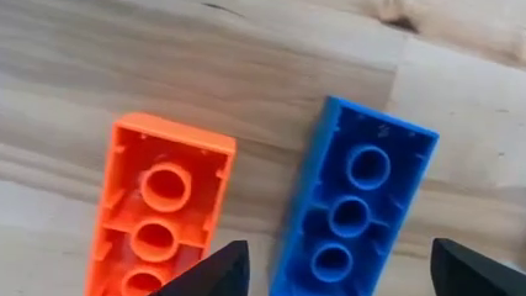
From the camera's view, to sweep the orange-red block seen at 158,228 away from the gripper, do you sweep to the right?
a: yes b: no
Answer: b
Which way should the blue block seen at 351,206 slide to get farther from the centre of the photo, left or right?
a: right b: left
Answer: a
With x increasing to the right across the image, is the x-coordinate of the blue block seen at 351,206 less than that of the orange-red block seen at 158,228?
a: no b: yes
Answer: a
